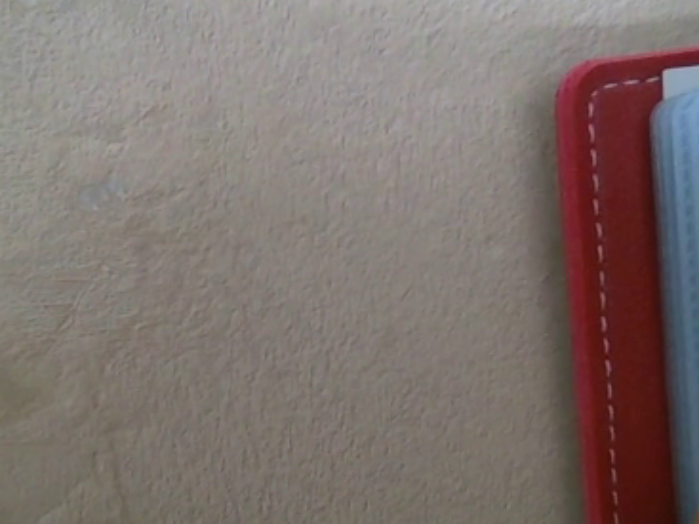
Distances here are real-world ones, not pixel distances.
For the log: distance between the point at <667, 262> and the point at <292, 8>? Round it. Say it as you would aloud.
Six centimetres

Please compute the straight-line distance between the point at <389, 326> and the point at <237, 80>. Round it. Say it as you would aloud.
Four centimetres

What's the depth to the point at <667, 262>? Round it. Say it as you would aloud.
Ten centimetres

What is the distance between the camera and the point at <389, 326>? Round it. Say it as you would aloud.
Ten centimetres

